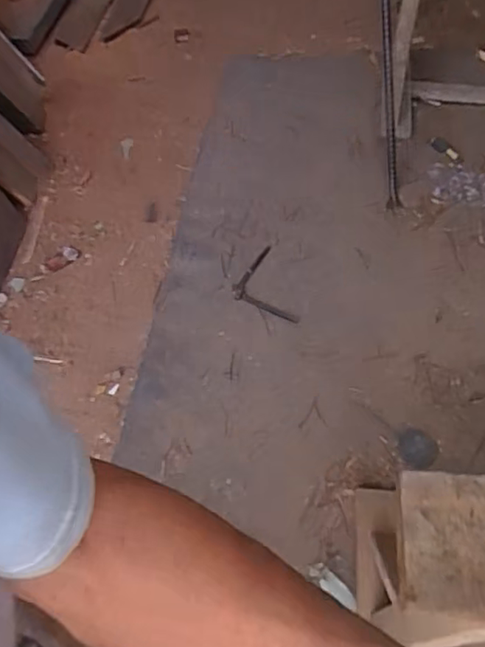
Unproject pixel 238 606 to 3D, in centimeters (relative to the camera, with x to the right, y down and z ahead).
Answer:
(-0.2, 15.3, 32.1)

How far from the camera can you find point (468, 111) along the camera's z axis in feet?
5.954

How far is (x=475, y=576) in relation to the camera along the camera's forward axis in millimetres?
436

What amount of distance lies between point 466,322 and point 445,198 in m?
0.394

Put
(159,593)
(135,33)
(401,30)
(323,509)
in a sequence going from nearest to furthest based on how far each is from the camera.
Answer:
(159,593) → (323,509) → (401,30) → (135,33)

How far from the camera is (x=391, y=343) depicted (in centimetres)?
144.9

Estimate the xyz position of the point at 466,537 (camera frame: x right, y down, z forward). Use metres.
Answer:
(0.174, 0.166, 0.450)

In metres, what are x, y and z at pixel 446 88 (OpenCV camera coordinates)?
(0.665, -0.765, 1.804)

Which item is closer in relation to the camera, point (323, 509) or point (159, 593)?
point (159, 593)

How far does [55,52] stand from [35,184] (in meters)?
0.664

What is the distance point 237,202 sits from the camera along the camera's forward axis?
67.86 inches

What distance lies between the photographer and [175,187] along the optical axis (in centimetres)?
179.9

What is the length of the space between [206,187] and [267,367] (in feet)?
2.171

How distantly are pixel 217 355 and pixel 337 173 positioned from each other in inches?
28.26

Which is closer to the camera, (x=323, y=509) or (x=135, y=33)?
(x=323, y=509)

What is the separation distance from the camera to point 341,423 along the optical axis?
1.361 metres

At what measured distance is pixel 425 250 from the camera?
160.3cm

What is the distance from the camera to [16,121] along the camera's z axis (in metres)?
1.688

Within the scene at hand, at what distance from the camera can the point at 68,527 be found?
0.922 feet

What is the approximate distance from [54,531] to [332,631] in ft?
0.557

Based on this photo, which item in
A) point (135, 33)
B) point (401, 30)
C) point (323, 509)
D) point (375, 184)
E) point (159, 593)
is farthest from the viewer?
point (135, 33)

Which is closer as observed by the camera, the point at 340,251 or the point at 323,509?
the point at 323,509

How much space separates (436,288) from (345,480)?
579 millimetres
